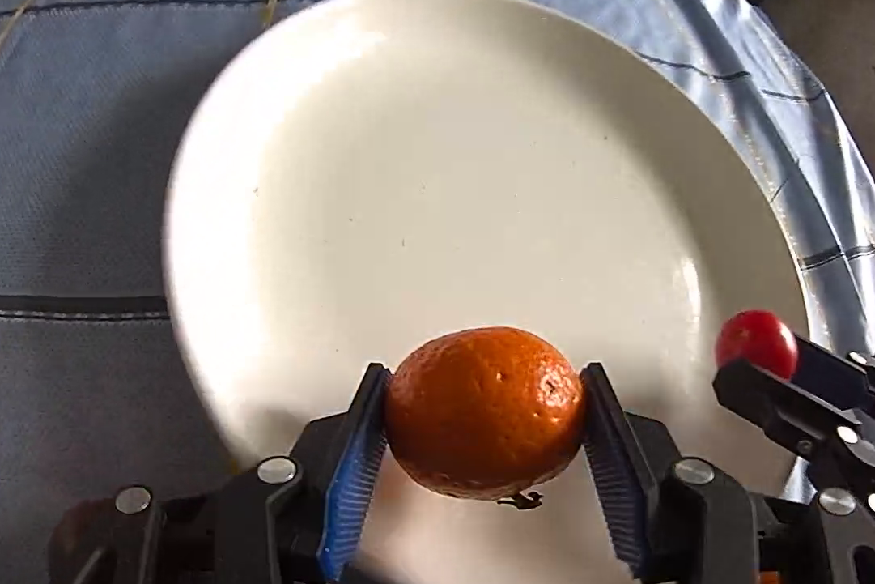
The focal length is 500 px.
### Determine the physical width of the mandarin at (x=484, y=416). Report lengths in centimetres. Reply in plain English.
To fit around the mandarin at (x=484, y=416), the fingers should spread 4.2 centimetres.

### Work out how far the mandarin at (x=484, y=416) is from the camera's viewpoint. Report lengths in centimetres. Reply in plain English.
From the lens, the mandarin at (x=484, y=416) is about 9.2 centimetres away.

